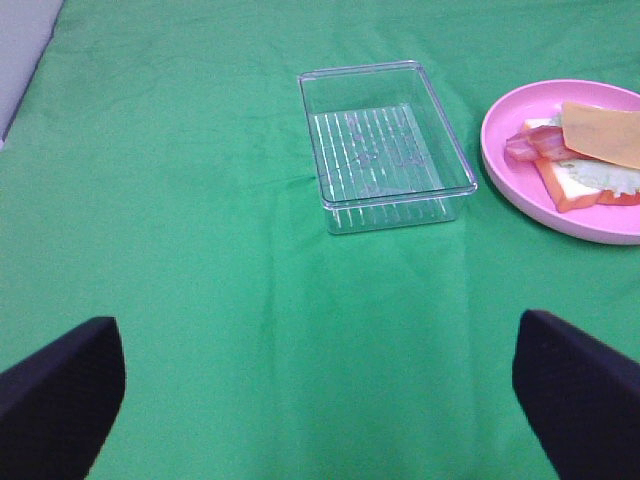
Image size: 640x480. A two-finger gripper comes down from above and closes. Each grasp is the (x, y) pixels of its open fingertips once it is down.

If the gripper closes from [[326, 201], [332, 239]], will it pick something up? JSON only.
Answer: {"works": false, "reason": "finger_hits_object"}

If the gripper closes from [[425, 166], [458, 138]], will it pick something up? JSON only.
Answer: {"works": false, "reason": "off_balance"}

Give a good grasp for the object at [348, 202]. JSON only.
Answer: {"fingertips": [[411, 131], [456, 130]]}

